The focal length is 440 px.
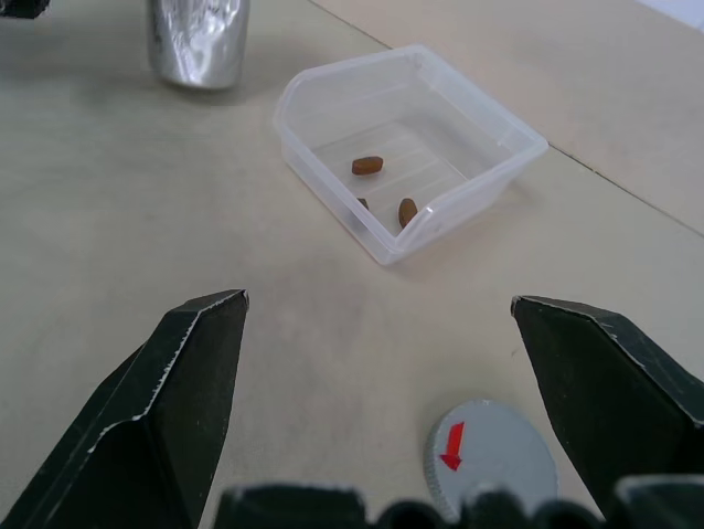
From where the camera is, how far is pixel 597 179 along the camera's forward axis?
29.8 centimetres

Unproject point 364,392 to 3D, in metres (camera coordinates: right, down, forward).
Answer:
(0.005, 0.051, 0.174)

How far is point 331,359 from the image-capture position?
0.590 ft

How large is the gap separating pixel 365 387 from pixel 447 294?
64mm

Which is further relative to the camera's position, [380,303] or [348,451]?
[380,303]

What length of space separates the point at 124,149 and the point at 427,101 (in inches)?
7.07

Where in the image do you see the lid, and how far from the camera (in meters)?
[489,456], 0.165 meters

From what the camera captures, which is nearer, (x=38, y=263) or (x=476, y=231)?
(x=38, y=263)

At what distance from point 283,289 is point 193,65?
0.145 metres

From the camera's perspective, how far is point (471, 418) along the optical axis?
6.74 inches

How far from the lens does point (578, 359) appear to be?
0.078 metres

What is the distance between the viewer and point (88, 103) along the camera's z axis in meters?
0.238

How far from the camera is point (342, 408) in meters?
0.169

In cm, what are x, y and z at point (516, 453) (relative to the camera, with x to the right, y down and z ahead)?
(6.4, 7.4, 16.9)

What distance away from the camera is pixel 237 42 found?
248mm

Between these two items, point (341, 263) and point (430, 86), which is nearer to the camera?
point (341, 263)

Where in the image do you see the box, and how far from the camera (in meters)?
(464, 199), 0.200 meters

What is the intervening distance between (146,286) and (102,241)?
0.104 ft

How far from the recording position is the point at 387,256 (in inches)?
8.14
